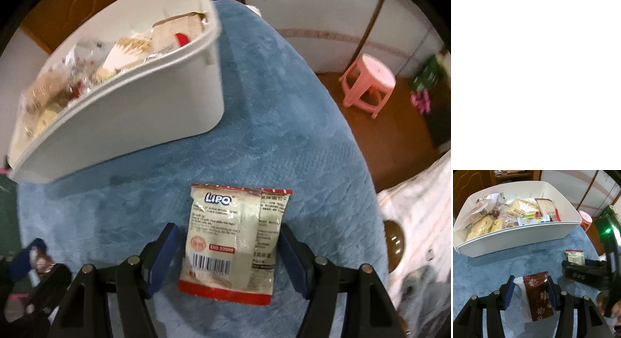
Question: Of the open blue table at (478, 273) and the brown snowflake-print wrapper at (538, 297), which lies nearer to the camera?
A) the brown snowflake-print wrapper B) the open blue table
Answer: A)

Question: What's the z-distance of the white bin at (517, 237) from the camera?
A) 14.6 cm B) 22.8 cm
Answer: A)

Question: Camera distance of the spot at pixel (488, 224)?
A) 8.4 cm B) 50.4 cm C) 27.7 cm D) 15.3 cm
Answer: D)

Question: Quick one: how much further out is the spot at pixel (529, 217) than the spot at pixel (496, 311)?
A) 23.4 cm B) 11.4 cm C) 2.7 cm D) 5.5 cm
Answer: B)

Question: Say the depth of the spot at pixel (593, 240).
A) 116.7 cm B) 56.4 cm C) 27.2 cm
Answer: A)

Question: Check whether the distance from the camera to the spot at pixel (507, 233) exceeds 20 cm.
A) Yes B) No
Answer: B)

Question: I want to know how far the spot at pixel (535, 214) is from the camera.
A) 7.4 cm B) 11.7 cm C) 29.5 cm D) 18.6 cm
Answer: D)

